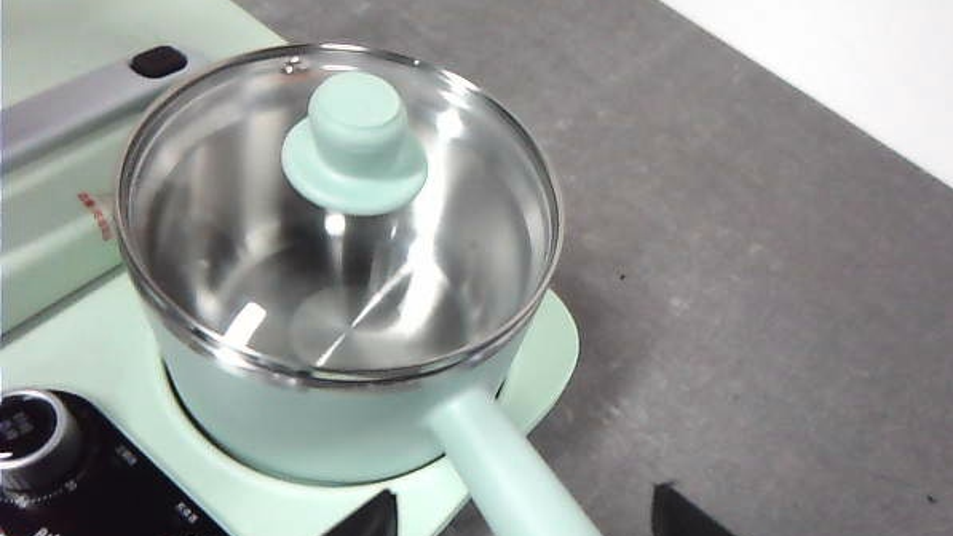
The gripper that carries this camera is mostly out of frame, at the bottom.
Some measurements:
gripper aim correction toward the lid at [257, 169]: left by 4.2 inches / up by 1.2 inches
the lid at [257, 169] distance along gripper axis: 7.3 inches
